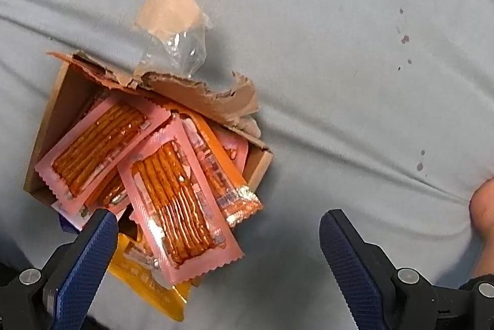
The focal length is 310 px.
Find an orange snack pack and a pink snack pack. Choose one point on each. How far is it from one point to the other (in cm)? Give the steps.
Orange snack pack: pixel (189, 238), depth ≈ 20.2 cm
Pink snack pack: pixel (83, 145), depth ≈ 21.8 cm
Gap in the image plane ≈ 10.2 cm
Depth gap = 21.8 - 20.2 = 1.6 cm
Distance = sqrt(gap in the image plane^2 + depth gap^2) = sqrt(10.2^2 + 1.6^2) = 10.3 cm
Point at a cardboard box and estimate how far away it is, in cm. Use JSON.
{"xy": [237, 96], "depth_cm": 19.5}
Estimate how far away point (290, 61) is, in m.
0.190
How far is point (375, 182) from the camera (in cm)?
17.7
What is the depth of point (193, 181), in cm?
20.2
